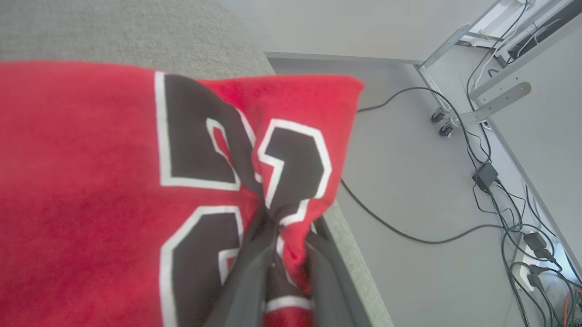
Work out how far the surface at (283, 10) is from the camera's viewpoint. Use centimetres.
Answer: The range from the camera to the surface at (283, 10) is 51.7 centimetres.
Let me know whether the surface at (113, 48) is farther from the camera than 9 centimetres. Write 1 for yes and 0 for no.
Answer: 1
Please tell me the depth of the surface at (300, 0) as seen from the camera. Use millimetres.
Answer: The surface at (300, 0) lies at roughly 512 millimetres from the camera.
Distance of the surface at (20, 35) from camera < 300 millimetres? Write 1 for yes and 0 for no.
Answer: 1
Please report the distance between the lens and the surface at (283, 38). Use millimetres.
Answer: Seen from the camera, the surface at (283, 38) lies at a depth of 582 millimetres.
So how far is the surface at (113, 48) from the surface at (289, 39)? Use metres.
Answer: The direct distance between the surface at (113, 48) and the surface at (289, 39) works out to 0.511 metres.
